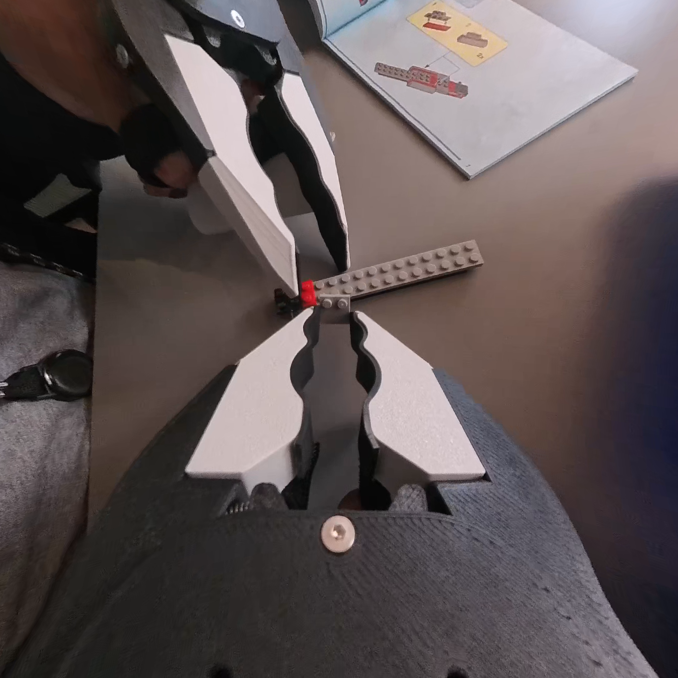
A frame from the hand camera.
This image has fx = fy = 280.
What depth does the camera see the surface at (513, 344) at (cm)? 14.9 cm
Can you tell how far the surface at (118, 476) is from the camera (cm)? 16.6 cm
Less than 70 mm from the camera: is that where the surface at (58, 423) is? Nope
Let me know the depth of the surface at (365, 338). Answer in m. 0.112 m
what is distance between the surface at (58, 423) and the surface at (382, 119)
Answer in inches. 11.6 in
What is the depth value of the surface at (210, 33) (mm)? 114 mm
